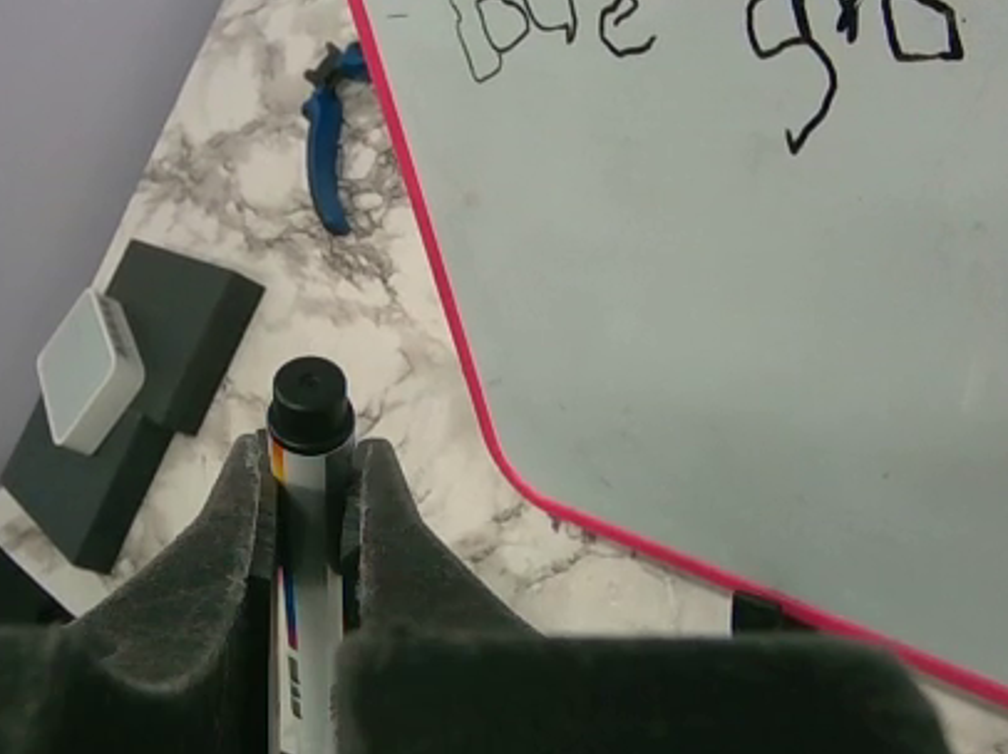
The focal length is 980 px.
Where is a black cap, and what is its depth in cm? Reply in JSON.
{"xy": [309, 412], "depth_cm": 11.2}
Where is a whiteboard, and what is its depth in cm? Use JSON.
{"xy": [763, 31], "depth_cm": 19.3}
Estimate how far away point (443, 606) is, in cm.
8.5
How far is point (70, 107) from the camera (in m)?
0.788
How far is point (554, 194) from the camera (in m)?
0.265
